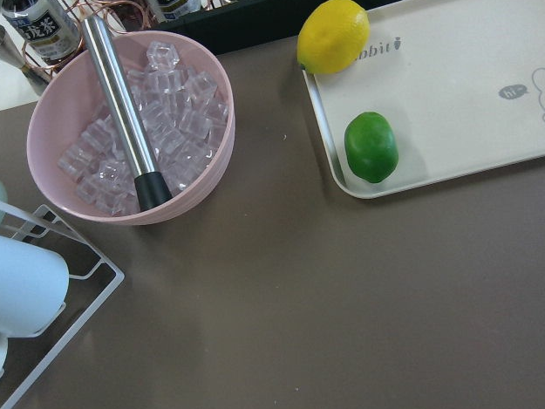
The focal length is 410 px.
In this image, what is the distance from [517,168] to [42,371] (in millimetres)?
506

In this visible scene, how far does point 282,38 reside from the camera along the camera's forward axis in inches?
19.14

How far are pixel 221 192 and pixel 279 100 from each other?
0.407 feet

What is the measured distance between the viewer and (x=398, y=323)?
363 mm

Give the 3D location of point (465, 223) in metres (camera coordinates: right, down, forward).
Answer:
(0.182, 0.018, 0.383)

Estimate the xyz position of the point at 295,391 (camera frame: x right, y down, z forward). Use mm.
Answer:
(20, 165, 358)

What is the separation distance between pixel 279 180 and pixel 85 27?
0.767ft

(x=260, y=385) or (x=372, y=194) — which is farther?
(x=372, y=194)

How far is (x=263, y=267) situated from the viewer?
1.309 ft

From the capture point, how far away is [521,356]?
0.340m

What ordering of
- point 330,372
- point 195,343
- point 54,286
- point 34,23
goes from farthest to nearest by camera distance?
point 34,23 → point 195,343 → point 330,372 → point 54,286

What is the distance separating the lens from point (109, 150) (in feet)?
1.344

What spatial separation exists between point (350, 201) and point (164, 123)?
0.656ft

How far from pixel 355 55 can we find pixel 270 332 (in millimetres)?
296

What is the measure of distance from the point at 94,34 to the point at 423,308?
391mm

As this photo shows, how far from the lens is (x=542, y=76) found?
1.371ft

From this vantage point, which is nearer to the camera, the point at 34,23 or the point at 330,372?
the point at 330,372

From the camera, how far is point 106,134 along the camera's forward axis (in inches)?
16.18

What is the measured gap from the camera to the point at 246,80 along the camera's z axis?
474mm

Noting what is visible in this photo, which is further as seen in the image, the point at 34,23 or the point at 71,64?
the point at 34,23

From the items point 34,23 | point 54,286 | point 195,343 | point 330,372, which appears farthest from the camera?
point 34,23

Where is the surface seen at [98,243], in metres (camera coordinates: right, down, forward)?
(-0.186, 0.042, 0.435)

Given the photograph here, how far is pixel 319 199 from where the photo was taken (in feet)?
1.355
